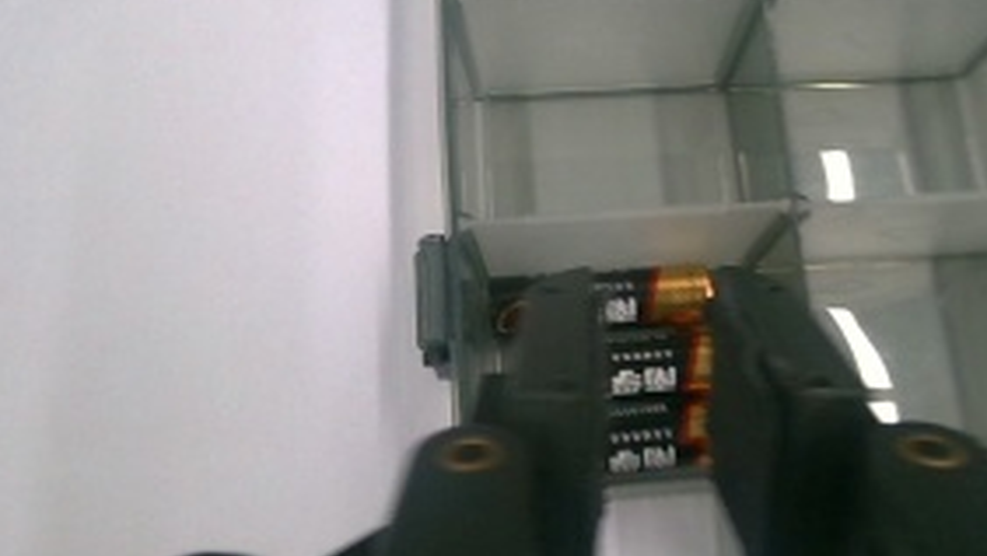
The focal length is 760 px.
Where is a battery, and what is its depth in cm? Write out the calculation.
Pixel: (656, 358)
Edges: (658, 332), (661, 395)
Span in pixels = √((661 − 658)² + (395 − 332)²) = 63 px
Physical span ≈ 1.4 cm
Depth = focal length × physical span / span in pixels = 760 × 1.4 / 63 = 16.9 cm
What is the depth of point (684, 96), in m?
0.193
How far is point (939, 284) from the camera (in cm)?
18.3
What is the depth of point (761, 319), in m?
0.091
